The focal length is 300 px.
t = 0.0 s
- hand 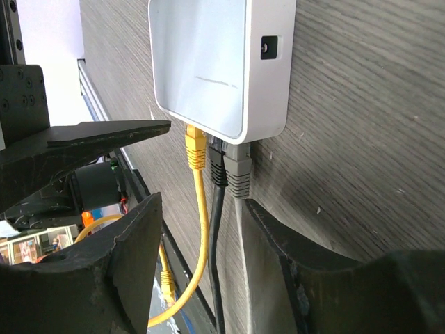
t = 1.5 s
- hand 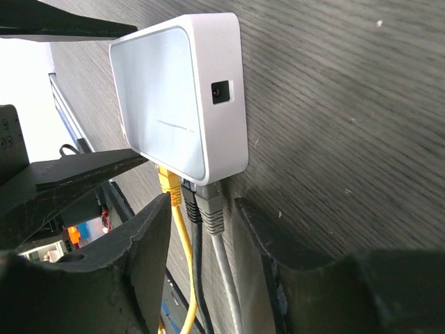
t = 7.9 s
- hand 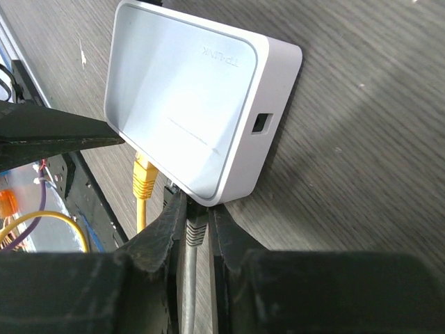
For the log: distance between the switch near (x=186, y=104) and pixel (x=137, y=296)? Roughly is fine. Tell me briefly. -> Around 9 cm.
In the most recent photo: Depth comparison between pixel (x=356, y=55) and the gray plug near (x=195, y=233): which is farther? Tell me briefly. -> Looks like the gray plug near (x=195, y=233).
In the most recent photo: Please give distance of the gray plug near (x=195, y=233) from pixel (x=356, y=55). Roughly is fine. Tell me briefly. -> 10 cm or so.
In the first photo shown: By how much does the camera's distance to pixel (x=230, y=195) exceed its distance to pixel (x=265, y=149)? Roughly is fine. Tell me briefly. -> Just about 4 cm.
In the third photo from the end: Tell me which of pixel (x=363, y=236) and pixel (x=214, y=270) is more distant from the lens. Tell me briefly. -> Pixel (x=214, y=270) is further away.
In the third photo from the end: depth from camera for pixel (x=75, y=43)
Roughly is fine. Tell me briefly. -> 56 cm or so.
